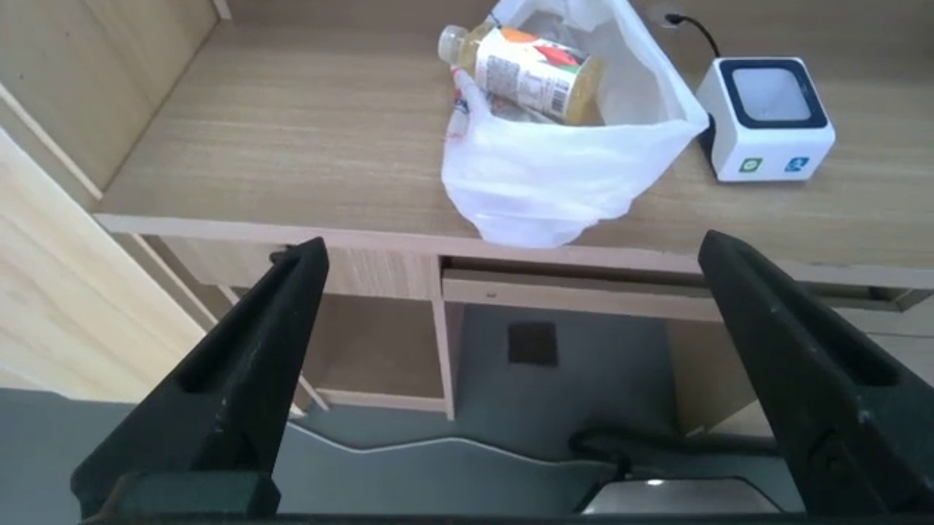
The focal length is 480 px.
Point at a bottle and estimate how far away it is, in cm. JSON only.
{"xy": [530, 70], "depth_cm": 46.1}
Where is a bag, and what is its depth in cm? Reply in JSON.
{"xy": [540, 180], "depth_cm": 34.1}
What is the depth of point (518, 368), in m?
1.06
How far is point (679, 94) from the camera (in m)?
0.38
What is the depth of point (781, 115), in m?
0.42
